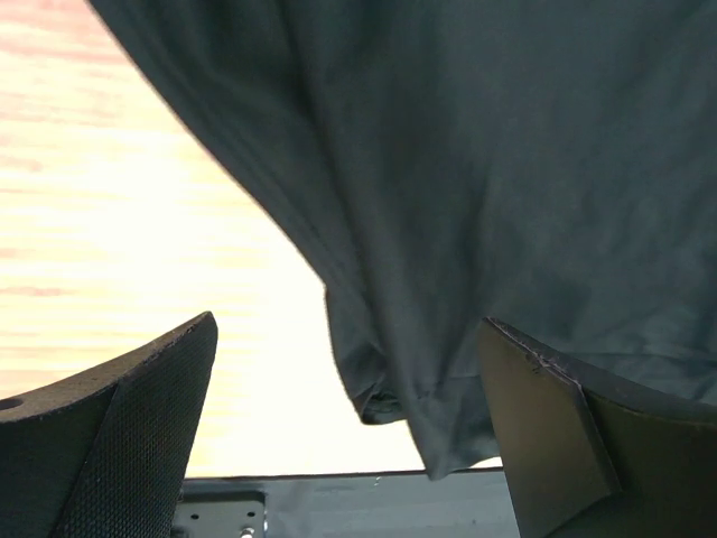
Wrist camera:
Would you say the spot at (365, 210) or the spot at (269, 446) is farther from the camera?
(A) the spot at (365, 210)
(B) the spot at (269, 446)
(B) the spot at (269, 446)
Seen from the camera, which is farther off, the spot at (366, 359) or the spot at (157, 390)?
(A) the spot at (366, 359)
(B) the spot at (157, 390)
(A) the spot at (366, 359)
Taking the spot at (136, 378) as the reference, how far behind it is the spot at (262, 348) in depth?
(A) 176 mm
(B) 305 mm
(A) 176 mm
